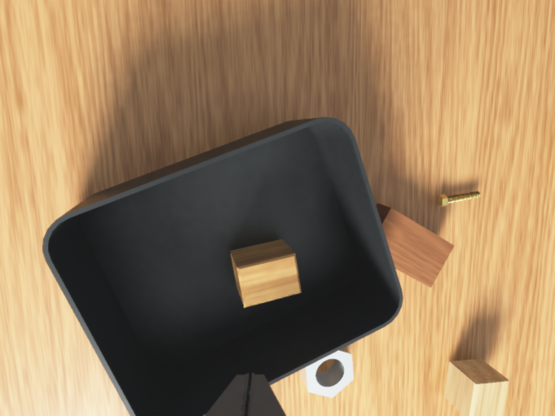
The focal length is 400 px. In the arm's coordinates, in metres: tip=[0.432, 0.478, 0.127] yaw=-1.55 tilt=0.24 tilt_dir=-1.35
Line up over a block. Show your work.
Block: at (265, 272)
Where the gripper would land: (214, 256)
Gap right in the picture ≈ 0.030 m
Gap up in the picture ≈ -0.001 m
Picture right, in the arm's axes = (cos(yaw), sin(yaw)) = (cos(-1.55), sin(-1.55)) = (0.021, -1.000)
Picture up, in the arm's axes = (-sin(yaw), cos(yaw)) = (1.000, 0.021)
Move = gap right × picture right + gap up × picture up = 0.030 × (0.021, -1.000) + (-0.001) × (1.000, 0.021) = (0.000, -0.030) m
Goal = tip + move = (0.432, 0.478) + (0.000, -0.030) = (0.432, 0.448) m
Length of the move = √(0.000² + (-0.030)²) = 0.030 m
Lined up before the move (within 0.02 m)? 0.030 ≥ 0.02, so no
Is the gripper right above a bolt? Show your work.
Bolt: at (455, 198)
Where the gripper would land: (214, 256)
Gap right in the picture ≈ 0.201 m
Gap up in the picture ≈ 0.036 m
Picture right, in the arm's axes = (cos(yaw), sin(yaw)) = (cos(-1.55), sin(-1.55)) = (0.021, -1.000)
Picture up, in the arm's axes = (-sin(yaw), cos(yaw)) = (1.000, 0.021)
Move = gap right × picture right + gap up × picture up = 0.201 × (0.021, -1.000) + 0.036 × (1.000, 0.021) = (0.040, -0.200) m
Goal = tip + move = (0.432, 0.478) + (0.040, -0.200) = (0.472, 0.278) m
Length of the move = √(0.040² + (-0.200)²) = 0.204 m
Lined up (within 0.02 m)? 0.204 ≥ 0.02, so no
